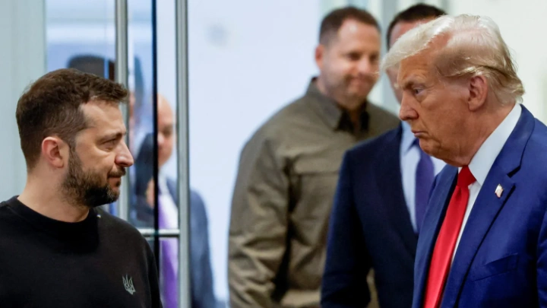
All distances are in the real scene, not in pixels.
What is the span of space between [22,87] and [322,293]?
144 centimetres

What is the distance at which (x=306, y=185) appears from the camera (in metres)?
6.75

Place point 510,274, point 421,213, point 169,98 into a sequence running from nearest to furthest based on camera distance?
point 510,274
point 421,213
point 169,98

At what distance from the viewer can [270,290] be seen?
674 centimetres

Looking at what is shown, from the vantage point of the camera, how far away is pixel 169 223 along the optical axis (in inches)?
269

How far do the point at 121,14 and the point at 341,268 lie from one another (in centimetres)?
151

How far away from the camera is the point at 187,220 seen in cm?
683

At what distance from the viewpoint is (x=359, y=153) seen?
19.9 ft

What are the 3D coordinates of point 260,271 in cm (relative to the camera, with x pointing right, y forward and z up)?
(-5, 674, -43)

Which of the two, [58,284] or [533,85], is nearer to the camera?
[58,284]

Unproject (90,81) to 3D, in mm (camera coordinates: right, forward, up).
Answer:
(-444, 4457, 175)

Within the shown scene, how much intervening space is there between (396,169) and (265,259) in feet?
3.14

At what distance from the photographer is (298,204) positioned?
6.74m

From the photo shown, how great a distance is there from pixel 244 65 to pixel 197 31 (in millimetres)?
227

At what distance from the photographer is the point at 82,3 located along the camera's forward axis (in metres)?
6.79

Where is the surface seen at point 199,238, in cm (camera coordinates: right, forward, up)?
(-28, 690, -32)

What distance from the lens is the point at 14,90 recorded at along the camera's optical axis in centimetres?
650

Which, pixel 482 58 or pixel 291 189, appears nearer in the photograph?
pixel 482 58

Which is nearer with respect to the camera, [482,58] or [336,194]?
[482,58]

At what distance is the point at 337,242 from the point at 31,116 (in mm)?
1623

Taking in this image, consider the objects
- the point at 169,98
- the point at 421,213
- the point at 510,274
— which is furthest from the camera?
the point at 169,98

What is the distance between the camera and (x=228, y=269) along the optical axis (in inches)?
271

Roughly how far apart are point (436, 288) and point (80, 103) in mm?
945
